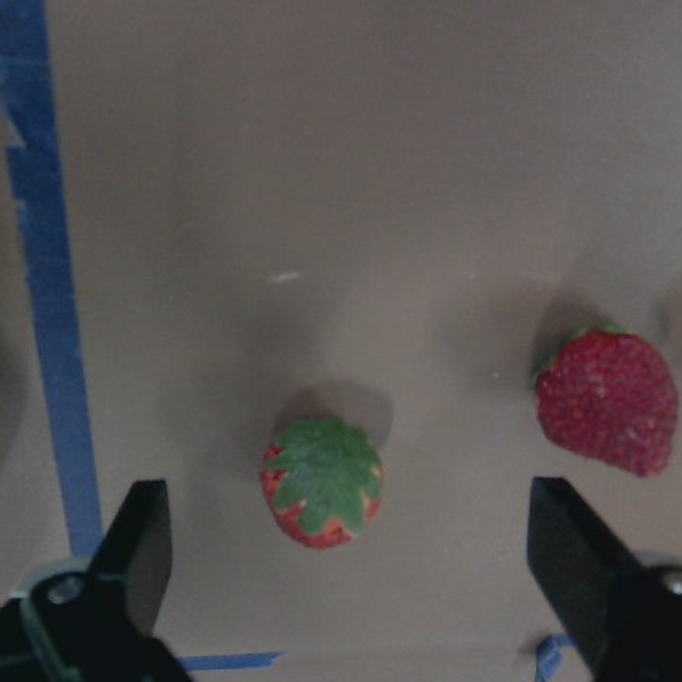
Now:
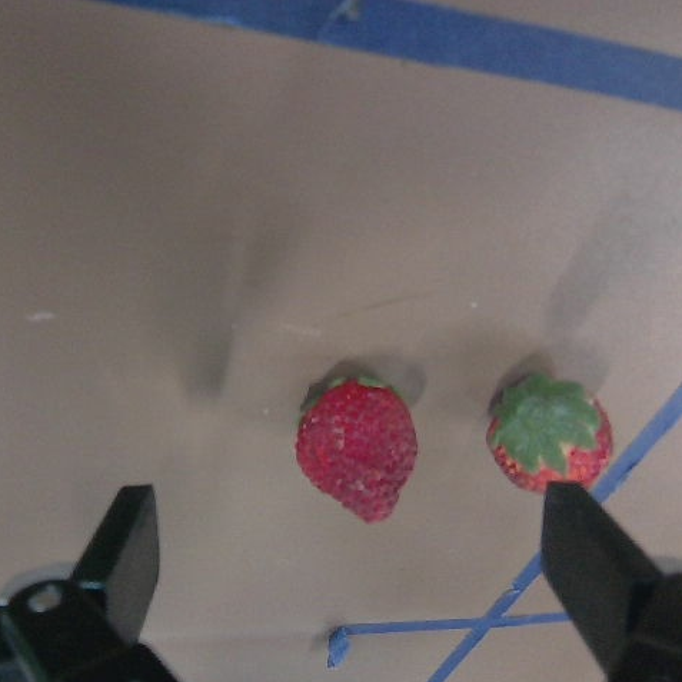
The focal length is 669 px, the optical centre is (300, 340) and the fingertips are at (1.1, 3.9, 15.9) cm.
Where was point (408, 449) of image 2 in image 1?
[672, 396]
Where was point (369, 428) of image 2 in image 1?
[631, 373]
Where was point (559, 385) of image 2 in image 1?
out of view
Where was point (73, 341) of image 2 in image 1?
[314, 303]
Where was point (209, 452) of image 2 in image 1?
[434, 425]
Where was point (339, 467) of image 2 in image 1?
[602, 418]
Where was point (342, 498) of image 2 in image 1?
[607, 452]
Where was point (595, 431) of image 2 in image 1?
out of view
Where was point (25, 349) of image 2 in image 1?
[266, 316]
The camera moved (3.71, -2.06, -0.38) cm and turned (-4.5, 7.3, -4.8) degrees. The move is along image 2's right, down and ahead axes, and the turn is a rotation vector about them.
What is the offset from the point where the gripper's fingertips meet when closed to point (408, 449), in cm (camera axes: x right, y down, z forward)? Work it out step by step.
Match in image 1: (672, 396)
Lens distortion: small
Corrected for the turn = (672, 396) rotated by (4.5, -7.3, 4.8) degrees = (562, 367)
Disparity in x = 562 - 408 = 154 px
Pixels from centre = 562 - 300 = 262 px
Depth = (focal length × move right - pixels from centre × move ahead) / disparity = (669 × 3.71 - 262 × (-0.38)) / 154 = (2481.99 - (-99.56)) / 154 = 2581.55 / 154 = 16.8 cm
Right of the camera = (x - centre x) × depth / focal length = (408 - 300) × 16.8 / 669 = 2.7 cm
Down from the camera = (y - centre y) × depth / focal length = (449 - 340) × 16.8 / 669 = 2.7 cm
Offset = (right, down, depth) - fingertips = (2.7, 2.7, 16.8) - (1.1, 3.9, 15.9) = (1.6, -1.2, 0.9) cm
Is that point where the fingertips would close? maybe
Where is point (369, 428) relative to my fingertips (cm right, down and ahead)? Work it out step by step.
Match in image 1: (631, 373)
Lens distortion: small
Corrected for the turn = (631, 373) rotated by (4.5, -7.3, 4.8) degrees = (529, 343)
Disparity in x = 529 - 369 = 160 px
Pixels from centre = 529 - 300 = 229 px
Depth = (focal length × move right - pixels from centre × move ahead) / disparity = (669 × 3.71 - 229 × (-0.38)) / 160 = (2481.99 - (-87.02)) / 160 = 2569.01 / 160 = 16.1 cm
Right of the camera = (x - centre x) × depth / focal length = (369 - 300) × 16.1 / 669 = 1.7 cm
Down from the camera = (y - centre y) × depth / focal length = (428 - 340) × 16.1 / 669 = 2.1 cm
Offset = (right, down, depth) - fingertips = (1.7, 2.1, 16.1) - (1.1, 3.9, 15.9) = (0.6, -1.8, 0.2) cm
Is that point where the fingertips would close? maybe
